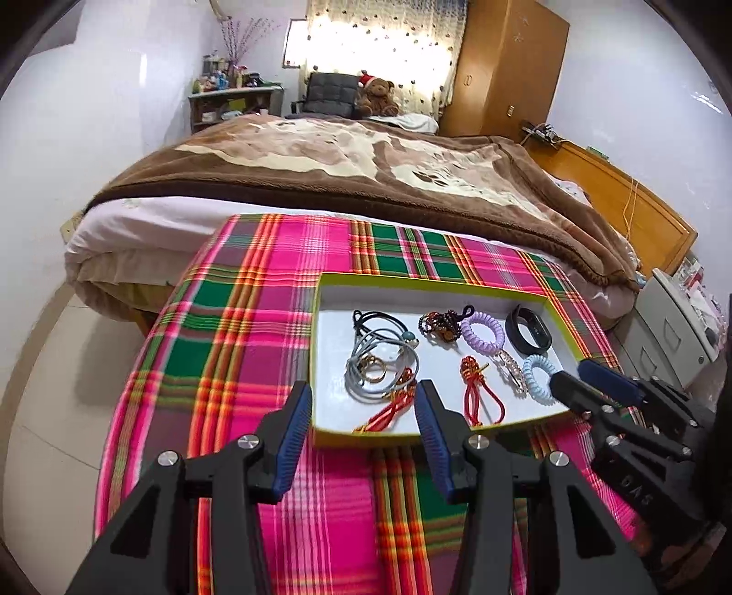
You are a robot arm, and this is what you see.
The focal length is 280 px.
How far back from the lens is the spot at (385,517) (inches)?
Close to 5.8 in.

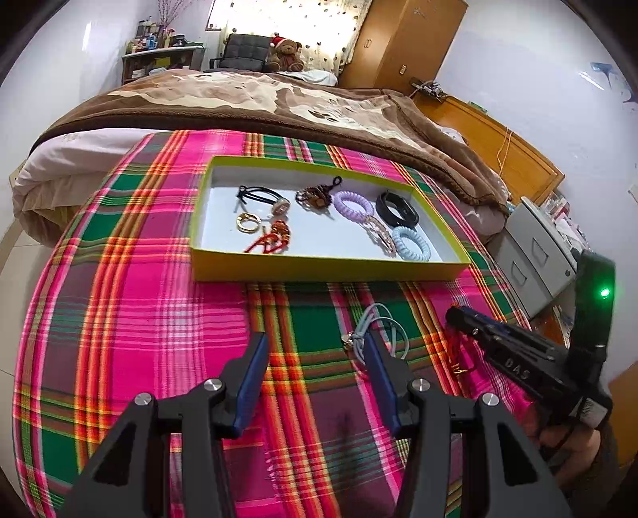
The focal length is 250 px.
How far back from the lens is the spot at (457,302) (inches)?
Close to 9.5 in.

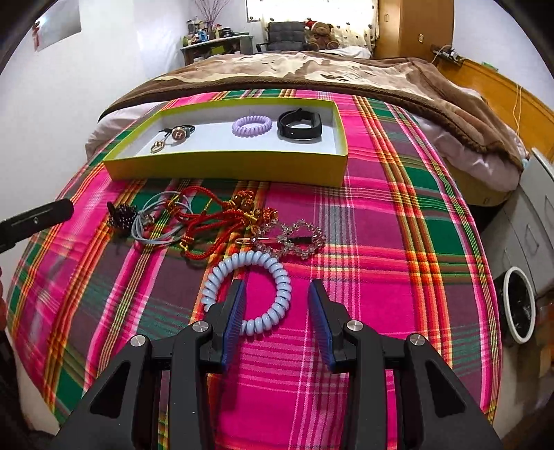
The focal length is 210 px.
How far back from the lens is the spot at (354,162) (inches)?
Close to 8.0 in.

